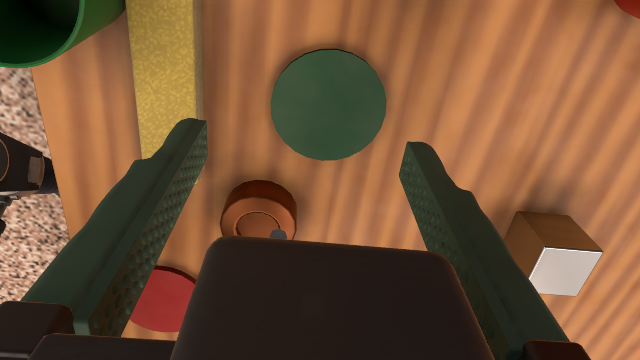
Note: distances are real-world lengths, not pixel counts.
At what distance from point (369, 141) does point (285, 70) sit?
2.91 inches

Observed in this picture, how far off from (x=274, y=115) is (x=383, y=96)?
7.2 centimetres

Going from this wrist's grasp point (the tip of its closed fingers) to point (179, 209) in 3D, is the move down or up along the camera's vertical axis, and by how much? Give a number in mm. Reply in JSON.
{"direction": "down", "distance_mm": 22}

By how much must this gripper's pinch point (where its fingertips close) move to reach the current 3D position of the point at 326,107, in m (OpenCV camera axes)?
(0.010, -0.034, 0.095)

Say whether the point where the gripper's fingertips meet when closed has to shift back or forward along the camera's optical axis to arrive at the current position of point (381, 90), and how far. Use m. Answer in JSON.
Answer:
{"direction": "forward", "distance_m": 0.091}

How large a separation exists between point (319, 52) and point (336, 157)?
0.238ft

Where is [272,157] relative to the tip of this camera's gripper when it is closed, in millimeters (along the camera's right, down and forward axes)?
(-28, -3, 121)

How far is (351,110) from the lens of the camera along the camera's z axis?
26.5 cm

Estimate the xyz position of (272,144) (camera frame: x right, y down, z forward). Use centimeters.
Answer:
(-3.3, -2.5, 28.4)

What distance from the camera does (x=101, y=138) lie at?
0.913ft

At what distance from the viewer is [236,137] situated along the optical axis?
280mm

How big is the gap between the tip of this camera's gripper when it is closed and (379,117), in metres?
0.113

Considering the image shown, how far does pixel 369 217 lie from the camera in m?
0.317

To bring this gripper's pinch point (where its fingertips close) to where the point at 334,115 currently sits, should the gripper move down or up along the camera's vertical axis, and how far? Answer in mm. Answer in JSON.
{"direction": "up", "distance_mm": 30}

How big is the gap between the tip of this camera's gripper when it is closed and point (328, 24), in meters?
0.112

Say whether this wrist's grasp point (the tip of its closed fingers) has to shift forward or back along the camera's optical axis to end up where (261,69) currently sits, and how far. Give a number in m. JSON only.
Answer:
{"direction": "forward", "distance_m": 0.089}

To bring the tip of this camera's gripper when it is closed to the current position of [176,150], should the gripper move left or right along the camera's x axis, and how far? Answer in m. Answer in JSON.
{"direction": "left", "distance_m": 0.042}

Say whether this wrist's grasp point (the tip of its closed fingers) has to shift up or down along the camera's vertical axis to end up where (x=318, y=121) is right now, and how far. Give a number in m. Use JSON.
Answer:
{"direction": "up", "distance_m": 0.026}

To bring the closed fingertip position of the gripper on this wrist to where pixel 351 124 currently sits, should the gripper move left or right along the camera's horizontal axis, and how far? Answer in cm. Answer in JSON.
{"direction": "right", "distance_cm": 2.7}

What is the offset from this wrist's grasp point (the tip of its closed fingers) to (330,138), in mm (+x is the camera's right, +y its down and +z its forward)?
(13, -15, 107)
